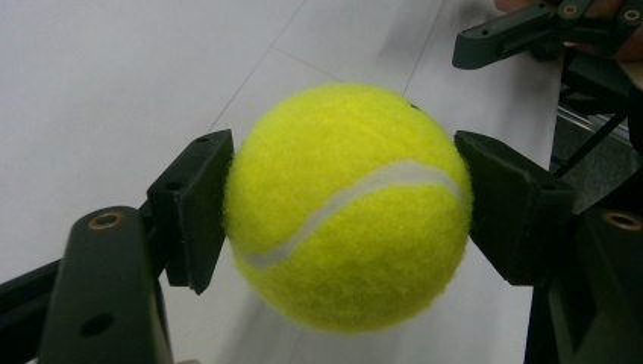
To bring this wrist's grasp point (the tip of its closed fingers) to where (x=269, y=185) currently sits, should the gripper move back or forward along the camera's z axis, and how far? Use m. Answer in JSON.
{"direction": "back", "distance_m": 0.026}

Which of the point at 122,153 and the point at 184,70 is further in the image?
the point at 184,70

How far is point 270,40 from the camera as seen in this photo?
220mm

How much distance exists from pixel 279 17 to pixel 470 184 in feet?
0.620

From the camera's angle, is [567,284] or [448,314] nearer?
[567,284]

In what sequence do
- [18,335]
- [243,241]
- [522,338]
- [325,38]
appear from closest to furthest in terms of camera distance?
[18,335] < [243,241] < [522,338] < [325,38]

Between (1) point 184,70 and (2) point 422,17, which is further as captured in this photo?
(2) point 422,17

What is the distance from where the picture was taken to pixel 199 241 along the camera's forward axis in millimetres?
83

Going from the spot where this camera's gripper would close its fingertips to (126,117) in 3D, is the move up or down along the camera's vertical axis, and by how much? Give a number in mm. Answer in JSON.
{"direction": "up", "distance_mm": 30}

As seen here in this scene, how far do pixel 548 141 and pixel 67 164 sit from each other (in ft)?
0.972

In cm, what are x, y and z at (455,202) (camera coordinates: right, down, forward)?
(3.4, 0.5, 8.2)

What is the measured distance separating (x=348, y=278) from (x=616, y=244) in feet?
0.177

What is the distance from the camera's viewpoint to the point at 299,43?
224 millimetres

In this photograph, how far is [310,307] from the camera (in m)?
0.082

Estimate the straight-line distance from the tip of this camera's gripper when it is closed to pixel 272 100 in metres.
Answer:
0.109

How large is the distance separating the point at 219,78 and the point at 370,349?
0.565ft

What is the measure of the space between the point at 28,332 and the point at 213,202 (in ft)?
0.150

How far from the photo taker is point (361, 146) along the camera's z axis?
77 millimetres

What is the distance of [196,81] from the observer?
0.195 meters

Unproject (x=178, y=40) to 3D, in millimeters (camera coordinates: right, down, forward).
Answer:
(-89, -89, 204)

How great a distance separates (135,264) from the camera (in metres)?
0.061

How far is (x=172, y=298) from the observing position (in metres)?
0.147

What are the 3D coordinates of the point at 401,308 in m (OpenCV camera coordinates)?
(0.020, 0.032, 0.082)

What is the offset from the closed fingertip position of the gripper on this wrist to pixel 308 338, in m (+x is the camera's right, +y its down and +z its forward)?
(-0.011, 0.077, 0.044)

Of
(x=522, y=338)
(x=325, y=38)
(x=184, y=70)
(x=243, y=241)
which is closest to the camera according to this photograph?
(x=243, y=241)

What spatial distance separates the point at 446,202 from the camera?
3.13 inches

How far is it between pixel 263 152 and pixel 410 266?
0.046m
